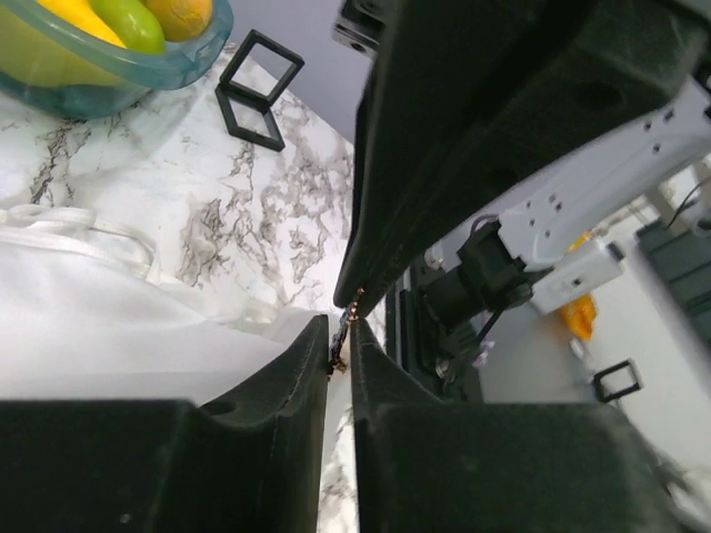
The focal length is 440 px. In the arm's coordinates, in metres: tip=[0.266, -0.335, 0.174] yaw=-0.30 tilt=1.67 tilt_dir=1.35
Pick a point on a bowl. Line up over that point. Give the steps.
Bowl: pixel (62, 71)
Going straight down, the gripper lands at: (339, 326)
Offset right in the picture ≈ -0.155 m
Offset up in the picture ≈ 0.203 m
Picture right, in the arm's axes = (cos(yaw), sin(yaw)) = (cos(-0.30), sin(-0.30)) = (0.955, -0.296)
Picture up, in the arm's axes = (-sin(yaw), cos(yaw)) = (0.296, 0.955)
Move = offset right × picture right + offset up × picture up = -0.155 × (0.955, -0.296) + 0.203 × (0.296, 0.955) = (-0.088, 0.240) m
Goal = tip + move = (0.266, -0.335) + (-0.088, 0.240) = (0.178, -0.095) m
Length of the move = √((-0.088)² + 0.240²) = 0.256 m
Lined up to begin with (within 0.02 m)? 0.256 ≥ 0.02, so no
